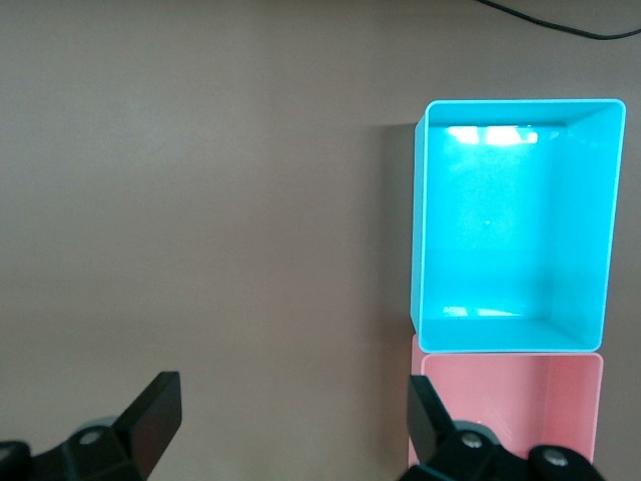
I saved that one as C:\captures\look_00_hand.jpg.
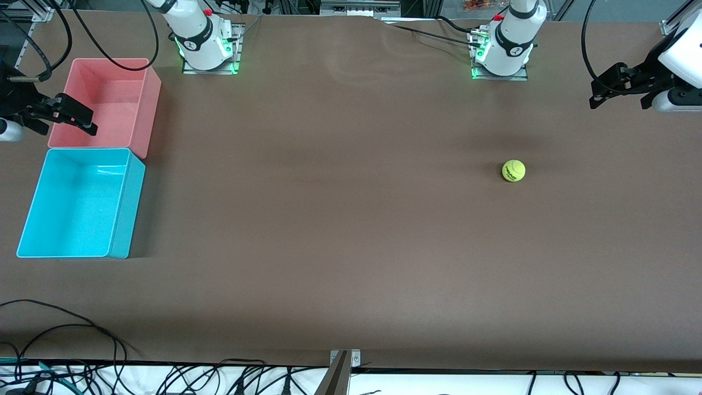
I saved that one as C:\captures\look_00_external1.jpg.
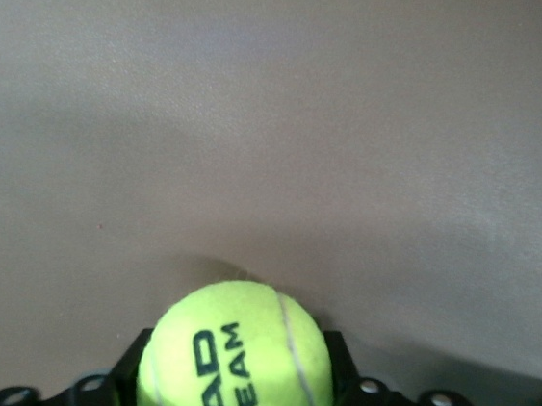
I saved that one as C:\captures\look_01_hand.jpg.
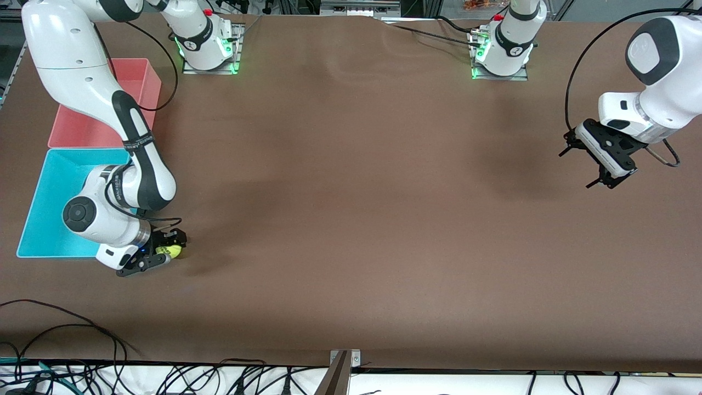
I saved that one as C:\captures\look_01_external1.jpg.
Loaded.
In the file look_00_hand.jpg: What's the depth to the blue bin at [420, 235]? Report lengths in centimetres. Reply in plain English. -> The estimated depth of the blue bin at [420, 235] from the camera is 51.6 cm.
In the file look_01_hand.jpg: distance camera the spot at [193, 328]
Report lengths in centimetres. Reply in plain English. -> From where the picture was taken, the spot at [193, 328] is about 11.5 cm away.
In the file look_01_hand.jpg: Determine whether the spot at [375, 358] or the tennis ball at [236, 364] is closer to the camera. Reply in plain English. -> Depth-wise, of the spot at [375, 358] and the tennis ball at [236, 364], the nearer is the tennis ball at [236, 364].
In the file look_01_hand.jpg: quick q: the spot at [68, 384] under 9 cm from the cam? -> no
